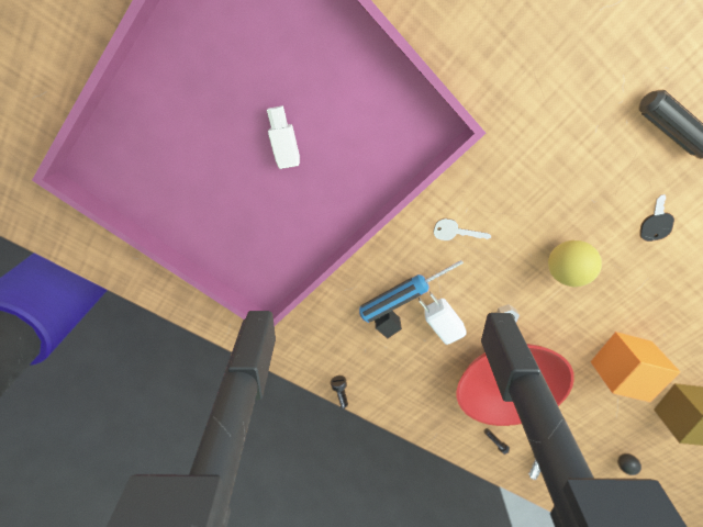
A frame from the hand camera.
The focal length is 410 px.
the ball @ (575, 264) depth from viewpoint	35 centimeters
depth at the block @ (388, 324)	41 centimeters
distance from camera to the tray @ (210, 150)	34 centimeters
